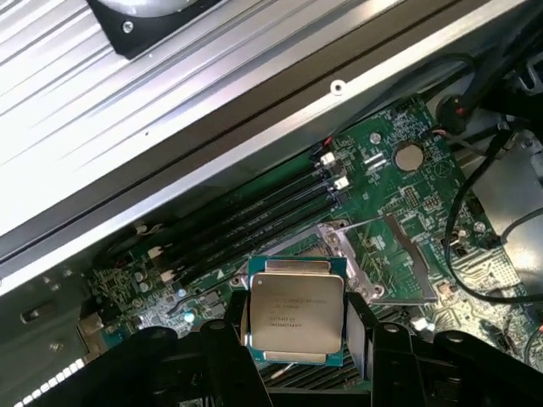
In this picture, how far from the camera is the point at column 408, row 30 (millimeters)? The point at column 408, row 30 has a depth from the camera of 104 mm.
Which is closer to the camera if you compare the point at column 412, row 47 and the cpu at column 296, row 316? In the depth comparison of the point at column 412, row 47 and the cpu at column 296, row 316, the closer one is the point at column 412, row 47.
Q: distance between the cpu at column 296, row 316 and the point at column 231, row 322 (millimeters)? The vector from the cpu at column 296, row 316 to the point at column 231, row 322 has a length of 37 mm.
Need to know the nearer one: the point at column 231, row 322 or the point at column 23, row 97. Between the point at column 231, row 322 and the point at column 23, row 97, the one closer to the camera is the point at column 231, row 322.
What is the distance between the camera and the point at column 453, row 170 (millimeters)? The range from the camera to the point at column 453, row 170 is 250 mm.
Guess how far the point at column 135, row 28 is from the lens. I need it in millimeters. The point at column 135, row 28 lies at roughly 286 mm from the camera.
